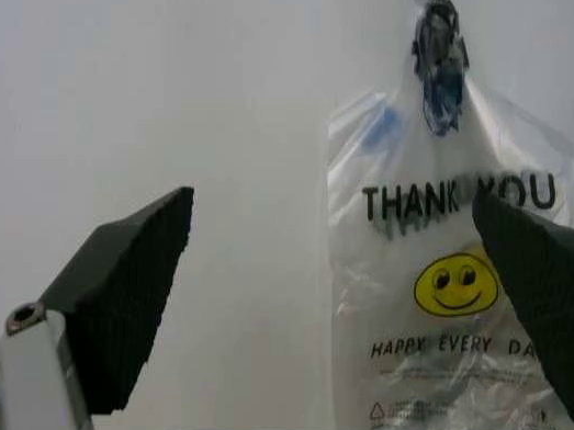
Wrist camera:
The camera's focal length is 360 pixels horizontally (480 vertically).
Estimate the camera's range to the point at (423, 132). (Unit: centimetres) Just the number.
41.8
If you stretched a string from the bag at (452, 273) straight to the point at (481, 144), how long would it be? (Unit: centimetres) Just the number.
12.2
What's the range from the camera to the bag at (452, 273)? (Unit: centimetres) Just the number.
43.2
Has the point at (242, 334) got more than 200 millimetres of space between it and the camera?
yes
